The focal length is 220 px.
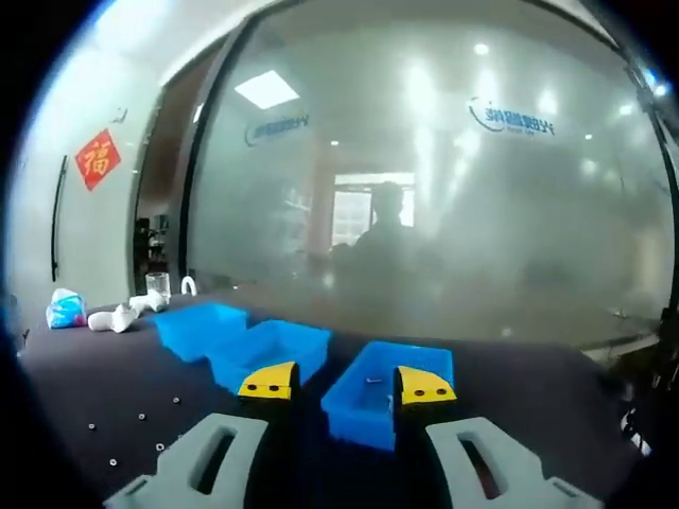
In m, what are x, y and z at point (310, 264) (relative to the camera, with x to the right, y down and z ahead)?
(-0.098, 0.008, 0.531)

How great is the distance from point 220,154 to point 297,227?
45.1 cm

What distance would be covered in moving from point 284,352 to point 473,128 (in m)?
0.592

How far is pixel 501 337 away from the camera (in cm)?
40.1

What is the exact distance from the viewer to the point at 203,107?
61.9 cm

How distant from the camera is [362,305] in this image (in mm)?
498

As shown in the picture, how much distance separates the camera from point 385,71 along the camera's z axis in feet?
1.382

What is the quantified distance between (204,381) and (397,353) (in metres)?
0.273

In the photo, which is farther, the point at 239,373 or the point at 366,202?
the point at 366,202

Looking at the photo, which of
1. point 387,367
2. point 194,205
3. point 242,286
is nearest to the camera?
point 387,367

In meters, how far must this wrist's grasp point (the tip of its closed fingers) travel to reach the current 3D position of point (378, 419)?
0.083

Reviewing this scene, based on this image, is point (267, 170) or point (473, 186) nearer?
point (473, 186)

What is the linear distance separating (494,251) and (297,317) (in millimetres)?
491

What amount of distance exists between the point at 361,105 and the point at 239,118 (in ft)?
1.471

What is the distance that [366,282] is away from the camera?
49.0cm

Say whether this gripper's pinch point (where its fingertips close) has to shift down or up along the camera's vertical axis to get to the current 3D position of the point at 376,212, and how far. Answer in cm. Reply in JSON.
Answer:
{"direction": "up", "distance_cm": 15.9}

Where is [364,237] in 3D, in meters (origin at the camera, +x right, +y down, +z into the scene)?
(0.028, -0.052, 0.482)

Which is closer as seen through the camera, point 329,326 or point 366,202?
point 366,202

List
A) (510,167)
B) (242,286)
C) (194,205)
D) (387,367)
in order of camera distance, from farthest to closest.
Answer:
1. (194,205)
2. (242,286)
3. (510,167)
4. (387,367)

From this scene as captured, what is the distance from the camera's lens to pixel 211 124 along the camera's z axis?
0.646 m

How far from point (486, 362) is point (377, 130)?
1.718 ft

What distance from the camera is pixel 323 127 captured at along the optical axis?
0.490 m

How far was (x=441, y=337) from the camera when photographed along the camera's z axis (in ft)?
1.451

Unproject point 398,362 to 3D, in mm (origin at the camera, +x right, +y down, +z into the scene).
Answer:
(65, 141, 287)

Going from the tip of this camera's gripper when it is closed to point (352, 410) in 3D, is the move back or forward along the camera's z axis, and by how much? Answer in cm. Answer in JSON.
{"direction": "forward", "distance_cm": 3.7}

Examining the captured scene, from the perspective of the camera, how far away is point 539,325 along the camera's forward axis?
369 mm

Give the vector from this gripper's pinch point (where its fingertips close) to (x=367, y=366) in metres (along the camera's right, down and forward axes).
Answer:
(0.010, 0.084, 0.148)
